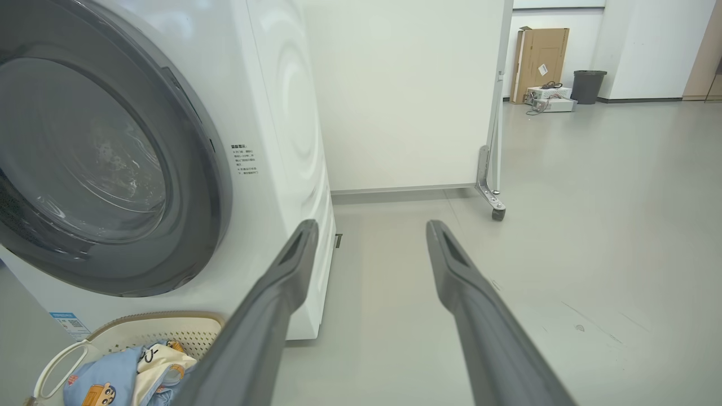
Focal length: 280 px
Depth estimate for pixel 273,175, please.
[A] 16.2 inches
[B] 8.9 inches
A

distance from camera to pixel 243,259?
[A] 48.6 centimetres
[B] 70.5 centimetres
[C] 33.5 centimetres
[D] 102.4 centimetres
A

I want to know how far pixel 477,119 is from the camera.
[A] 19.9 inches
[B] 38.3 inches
B

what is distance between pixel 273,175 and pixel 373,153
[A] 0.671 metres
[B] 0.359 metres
A

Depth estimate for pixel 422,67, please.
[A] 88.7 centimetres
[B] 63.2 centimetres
A

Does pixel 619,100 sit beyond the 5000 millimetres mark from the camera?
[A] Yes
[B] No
B

